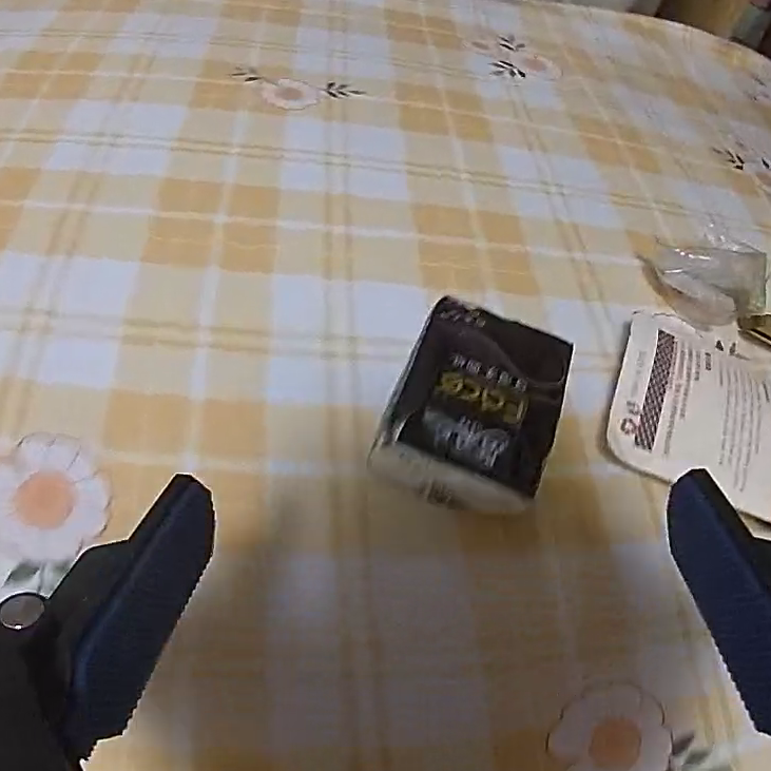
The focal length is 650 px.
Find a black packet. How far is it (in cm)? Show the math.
Pixel: (474, 412)
Edge pixels: (396, 383), (554, 436)
Size in the image = √((554 - 396)² + (436 - 383)²) = 167 px
Physical size ≈ 5.0 cm
Depth = focal length · physical size / size in the image = 650 · 5.0 / 167 = 19.5 cm
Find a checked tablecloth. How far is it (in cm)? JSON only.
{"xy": [231, 233], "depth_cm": 23.6}
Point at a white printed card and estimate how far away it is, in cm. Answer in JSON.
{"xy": [727, 428], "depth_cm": 21.3}
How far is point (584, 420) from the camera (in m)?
0.221
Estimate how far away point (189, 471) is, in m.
0.171
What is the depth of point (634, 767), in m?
0.141
